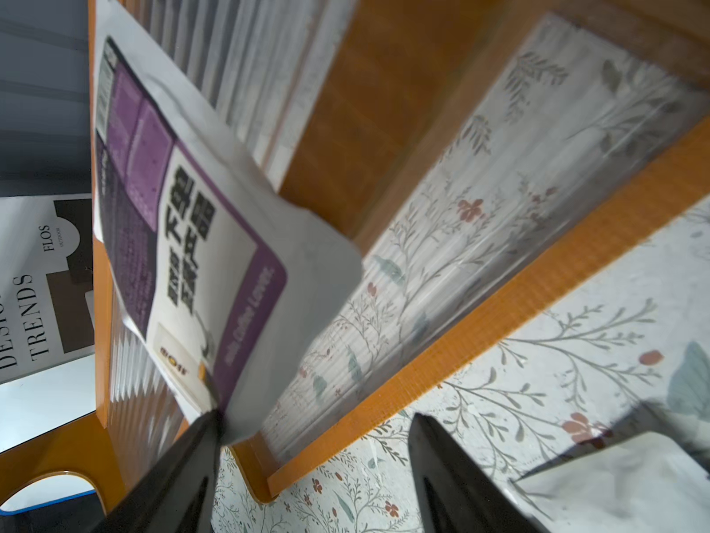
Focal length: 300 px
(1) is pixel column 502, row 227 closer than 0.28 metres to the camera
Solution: Yes.
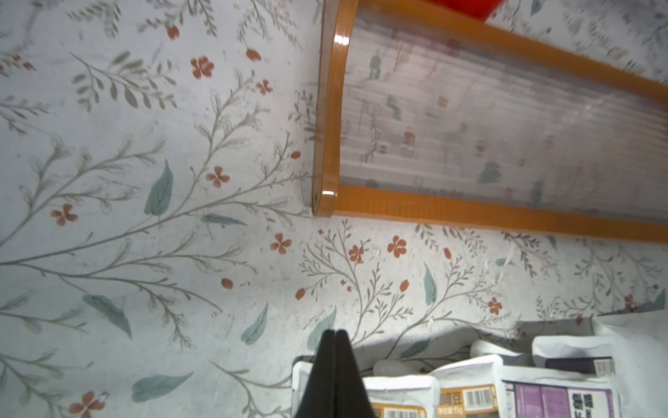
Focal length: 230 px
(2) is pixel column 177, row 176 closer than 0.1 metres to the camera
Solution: No.
